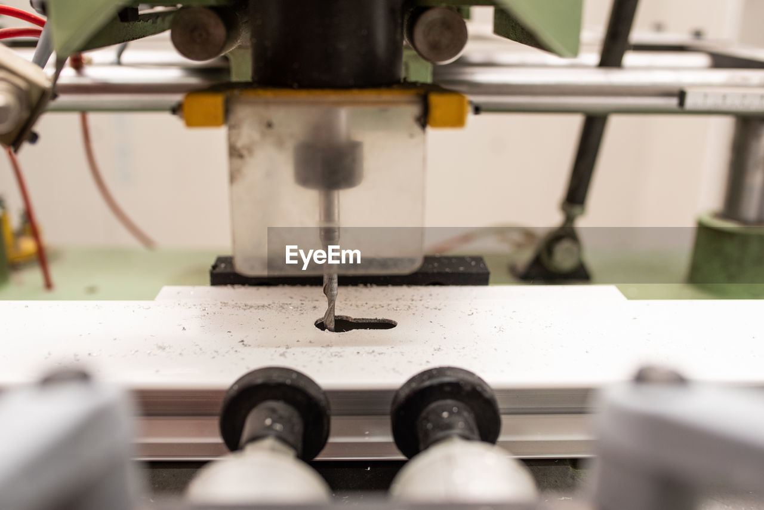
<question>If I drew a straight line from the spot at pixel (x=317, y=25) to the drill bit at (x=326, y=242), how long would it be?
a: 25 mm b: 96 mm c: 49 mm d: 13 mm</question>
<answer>b</answer>
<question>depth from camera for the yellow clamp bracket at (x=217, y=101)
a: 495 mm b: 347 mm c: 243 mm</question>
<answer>b</answer>
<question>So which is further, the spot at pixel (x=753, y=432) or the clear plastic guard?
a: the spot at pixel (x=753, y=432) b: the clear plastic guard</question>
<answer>b</answer>
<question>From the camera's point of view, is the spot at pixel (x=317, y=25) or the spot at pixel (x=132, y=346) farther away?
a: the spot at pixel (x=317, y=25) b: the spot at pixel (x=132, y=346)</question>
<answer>b</answer>
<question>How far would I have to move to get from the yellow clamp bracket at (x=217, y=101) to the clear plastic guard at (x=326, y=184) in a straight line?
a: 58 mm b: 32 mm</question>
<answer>a</answer>
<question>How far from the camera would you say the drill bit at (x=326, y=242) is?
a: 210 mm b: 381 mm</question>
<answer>b</answer>
